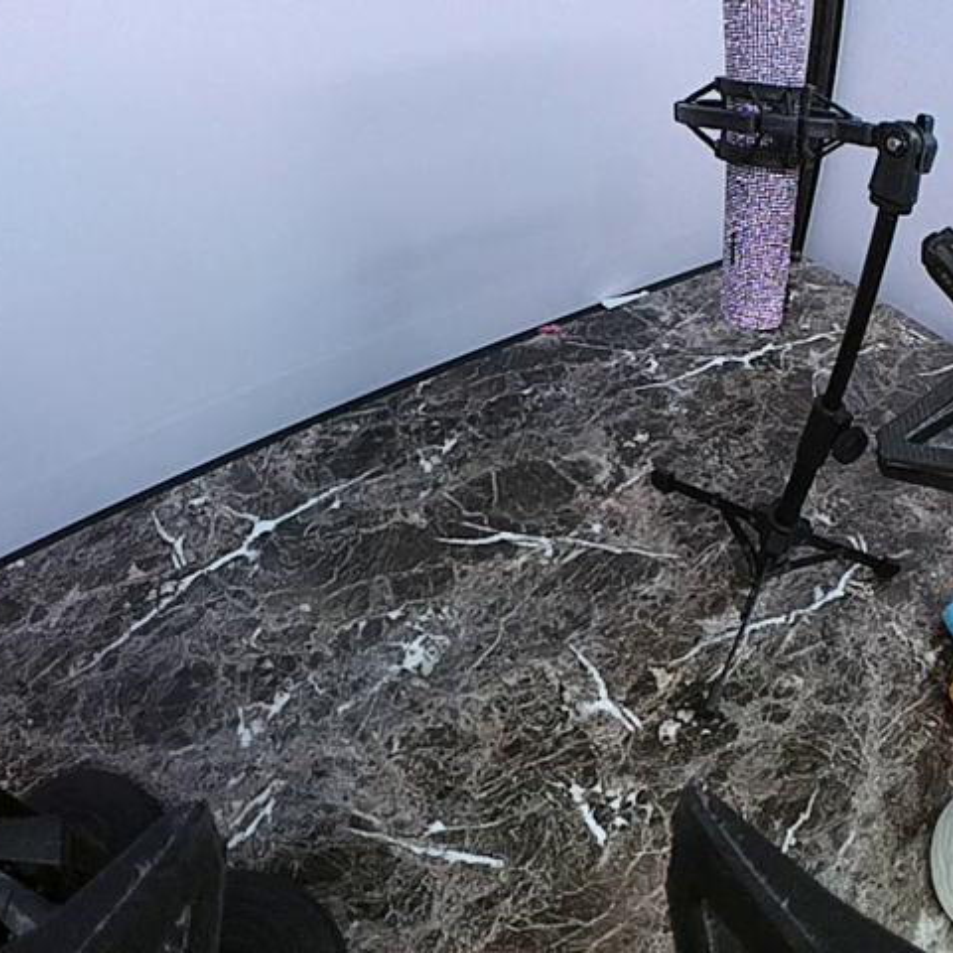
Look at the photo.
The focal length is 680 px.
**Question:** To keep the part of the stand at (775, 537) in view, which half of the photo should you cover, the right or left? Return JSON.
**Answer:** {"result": "left"}

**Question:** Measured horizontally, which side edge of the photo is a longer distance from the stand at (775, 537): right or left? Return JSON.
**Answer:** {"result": "left"}

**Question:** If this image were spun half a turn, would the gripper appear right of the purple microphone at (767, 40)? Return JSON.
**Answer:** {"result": "yes"}

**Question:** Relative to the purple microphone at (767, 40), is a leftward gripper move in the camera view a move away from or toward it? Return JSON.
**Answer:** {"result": "away from"}

